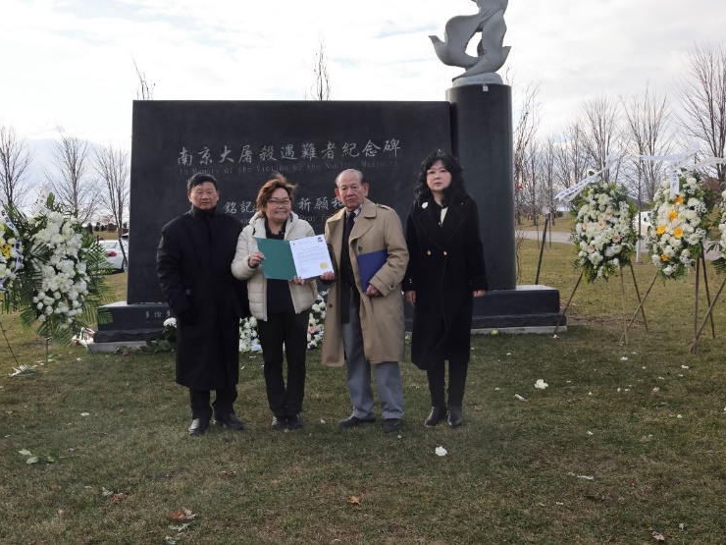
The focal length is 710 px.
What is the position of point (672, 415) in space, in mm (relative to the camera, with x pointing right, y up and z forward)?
(2278, -1054, 5258)

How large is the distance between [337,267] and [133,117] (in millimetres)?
4874

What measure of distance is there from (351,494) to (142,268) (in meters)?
5.50

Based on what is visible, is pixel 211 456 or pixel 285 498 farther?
pixel 211 456

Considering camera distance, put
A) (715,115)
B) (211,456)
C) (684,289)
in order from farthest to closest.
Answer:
1. (715,115)
2. (684,289)
3. (211,456)

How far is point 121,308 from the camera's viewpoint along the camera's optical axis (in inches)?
330

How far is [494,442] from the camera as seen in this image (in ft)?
15.5

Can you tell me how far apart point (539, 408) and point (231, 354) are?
242cm

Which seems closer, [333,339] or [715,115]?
[333,339]

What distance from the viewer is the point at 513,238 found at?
9099 mm

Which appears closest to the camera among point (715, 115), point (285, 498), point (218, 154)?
point (285, 498)

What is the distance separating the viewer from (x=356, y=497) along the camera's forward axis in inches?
152

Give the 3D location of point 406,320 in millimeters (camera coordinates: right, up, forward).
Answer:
(547, -603, 8942)

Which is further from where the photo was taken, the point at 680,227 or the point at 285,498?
the point at 680,227

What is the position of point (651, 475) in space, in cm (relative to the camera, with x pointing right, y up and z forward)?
(166, -116, 410)

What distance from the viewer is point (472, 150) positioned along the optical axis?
9182 millimetres

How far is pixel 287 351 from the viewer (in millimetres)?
5063

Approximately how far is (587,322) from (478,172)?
254 centimetres

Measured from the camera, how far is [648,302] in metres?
11.4

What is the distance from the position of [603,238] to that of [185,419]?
16.8ft

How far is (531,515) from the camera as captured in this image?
361cm

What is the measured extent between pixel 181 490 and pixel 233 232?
1839 mm

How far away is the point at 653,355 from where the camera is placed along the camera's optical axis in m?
7.34
